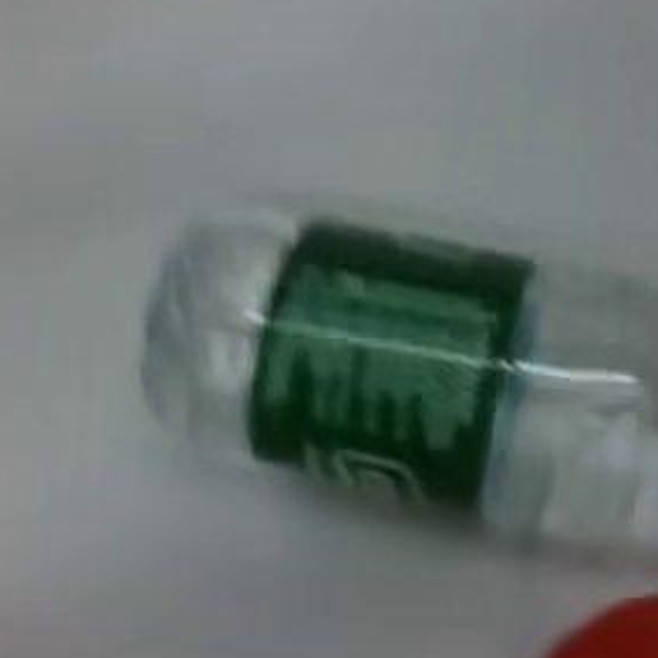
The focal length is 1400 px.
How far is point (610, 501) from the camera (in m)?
0.31
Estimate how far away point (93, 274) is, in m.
0.39
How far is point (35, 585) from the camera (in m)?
0.34
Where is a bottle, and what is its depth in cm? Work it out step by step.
Location: (557, 404)
Endpoints: (531, 538), (584, 270)
Span in pixels = √((584 - 531)² + (538 - 270)²) = 273 px
True span ≈ 6.2 cm
Depth = focal length · true span / span in pixels = 1400 · 6.2 / 273 = 31.8 cm
